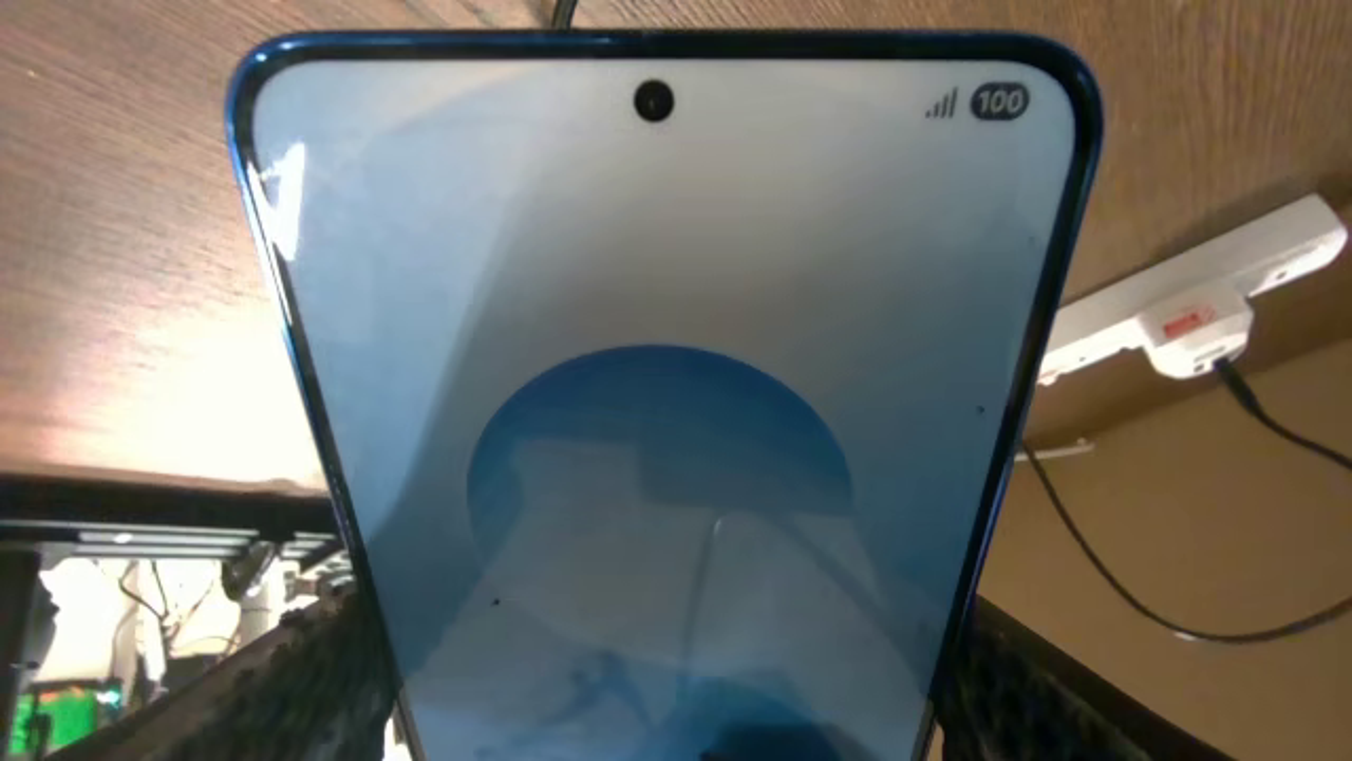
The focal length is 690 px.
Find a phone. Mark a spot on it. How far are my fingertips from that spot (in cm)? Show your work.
Where the fingertips would meet: at (670, 624), depth ≈ 9.5 cm
Phone: at (664, 261), depth ≈ 6.5 cm
Forward = object depth - fingertip depth = 6.5 - 9.5 = -3.0 cm
Right of the fingertips ≈ 0.0 cm
Down from the fingertips ≈ -4.5 cm
Distance = √(forward² + right² + down²) = √((-3.0)² + 0.0² + (-4.5)²) = 5.4 cm
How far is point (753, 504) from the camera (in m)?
0.077
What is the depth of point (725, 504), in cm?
7.7
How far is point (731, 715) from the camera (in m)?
0.091
